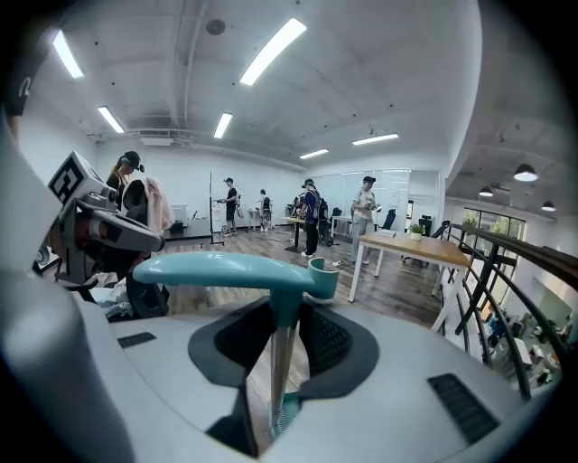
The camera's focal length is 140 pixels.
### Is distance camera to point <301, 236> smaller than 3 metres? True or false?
false

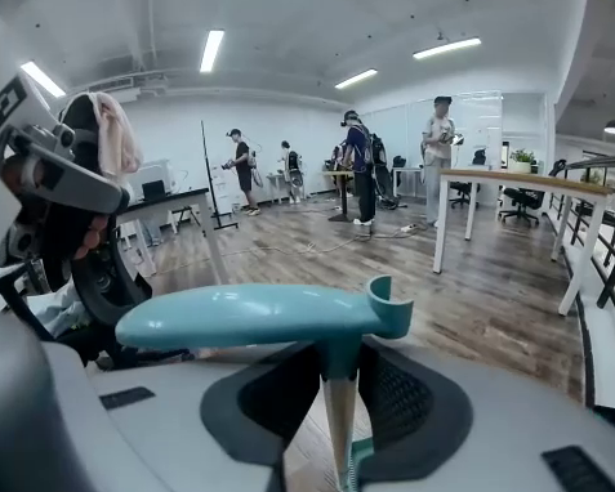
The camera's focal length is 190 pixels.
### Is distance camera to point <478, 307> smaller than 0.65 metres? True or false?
false

